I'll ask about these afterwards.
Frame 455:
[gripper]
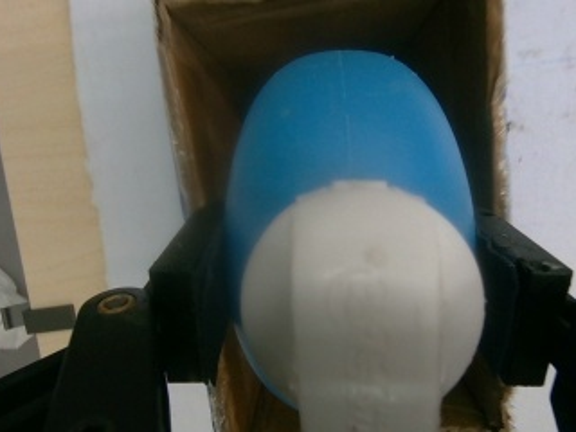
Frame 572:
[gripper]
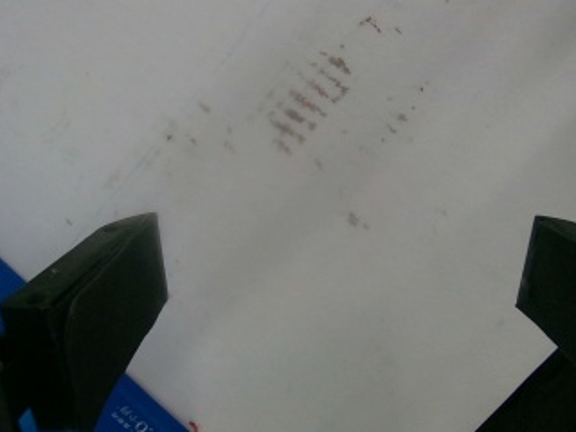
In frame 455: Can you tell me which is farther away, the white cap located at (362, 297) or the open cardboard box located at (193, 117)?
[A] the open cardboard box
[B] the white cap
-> A
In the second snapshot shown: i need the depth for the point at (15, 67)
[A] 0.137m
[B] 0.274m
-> B
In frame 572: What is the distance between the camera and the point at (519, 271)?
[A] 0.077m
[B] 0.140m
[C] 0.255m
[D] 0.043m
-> C
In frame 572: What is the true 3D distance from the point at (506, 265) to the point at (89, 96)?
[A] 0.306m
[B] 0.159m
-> A
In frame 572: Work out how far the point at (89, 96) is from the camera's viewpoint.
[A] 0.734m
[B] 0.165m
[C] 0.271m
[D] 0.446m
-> C
